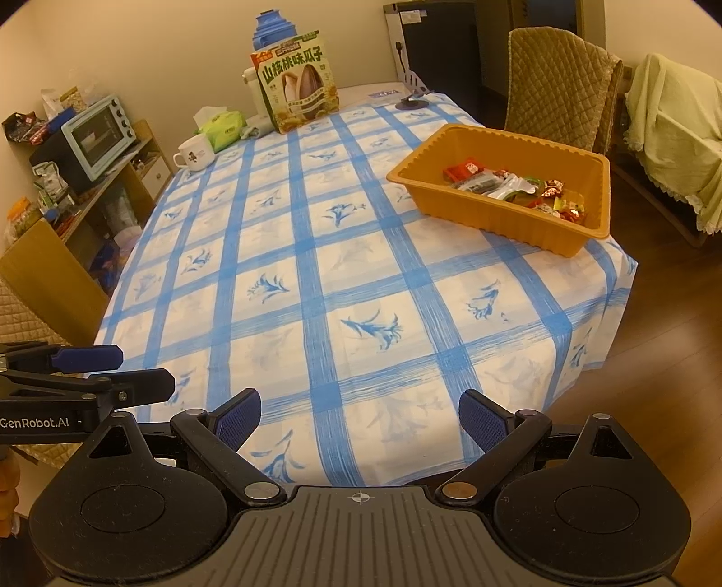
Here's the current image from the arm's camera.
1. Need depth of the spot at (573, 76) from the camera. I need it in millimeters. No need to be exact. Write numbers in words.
six hundred twenty-one millimetres
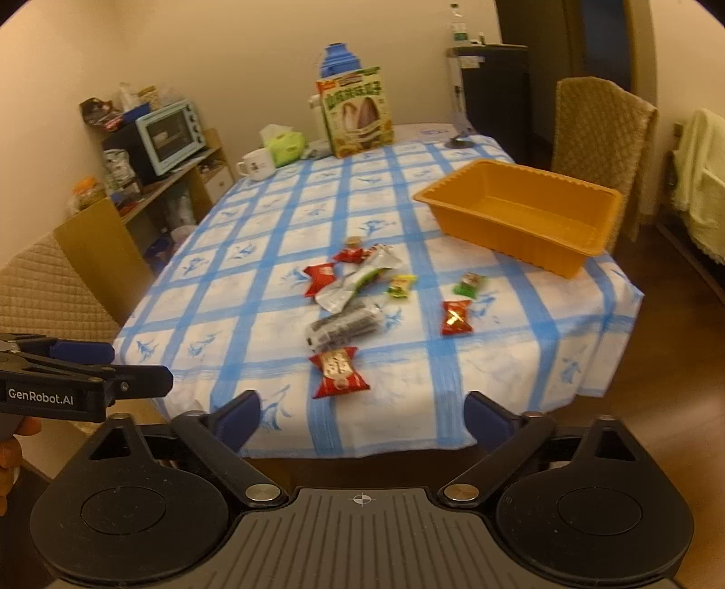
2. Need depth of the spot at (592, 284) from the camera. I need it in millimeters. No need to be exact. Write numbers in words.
three hundred fifty-nine millimetres
